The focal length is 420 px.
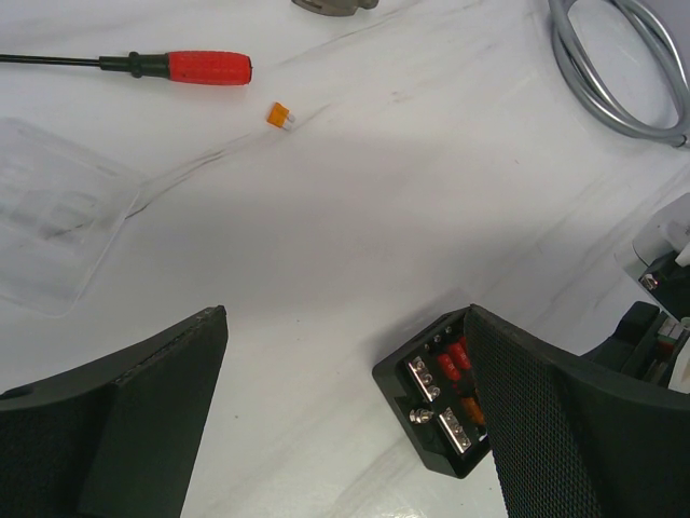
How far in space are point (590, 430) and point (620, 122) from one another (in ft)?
1.816

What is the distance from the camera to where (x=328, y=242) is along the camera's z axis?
310 mm

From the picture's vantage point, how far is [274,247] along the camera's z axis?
0.292m

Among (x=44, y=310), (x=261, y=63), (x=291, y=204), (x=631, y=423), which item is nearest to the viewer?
(x=631, y=423)

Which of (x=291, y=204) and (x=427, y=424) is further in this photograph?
(x=291, y=204)

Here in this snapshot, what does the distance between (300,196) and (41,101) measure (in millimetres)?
171

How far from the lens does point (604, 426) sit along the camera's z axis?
69 mm

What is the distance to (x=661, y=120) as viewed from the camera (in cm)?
57.2

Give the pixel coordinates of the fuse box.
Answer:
(423, 408)

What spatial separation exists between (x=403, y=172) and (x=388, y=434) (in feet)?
0.679

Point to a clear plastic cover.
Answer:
(54, 216)

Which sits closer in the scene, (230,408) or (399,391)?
(230,408)

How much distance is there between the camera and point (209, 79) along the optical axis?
29.5 cm

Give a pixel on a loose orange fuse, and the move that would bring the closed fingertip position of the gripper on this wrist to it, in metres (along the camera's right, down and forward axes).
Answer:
(280,113), offset (-0.043, -0.130, 0.172)

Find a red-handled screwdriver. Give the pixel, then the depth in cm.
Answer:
[194, 67], 28.7 cm

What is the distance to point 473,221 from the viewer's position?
374 mm

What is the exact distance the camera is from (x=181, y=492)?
11.2cm

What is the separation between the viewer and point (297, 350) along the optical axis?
0.279m

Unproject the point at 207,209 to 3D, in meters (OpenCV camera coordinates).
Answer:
(-0.091, -0.034, 0.281)

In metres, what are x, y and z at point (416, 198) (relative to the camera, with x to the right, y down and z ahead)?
(0.060, -0.053, 0.355)

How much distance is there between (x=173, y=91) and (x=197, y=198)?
0.268ft
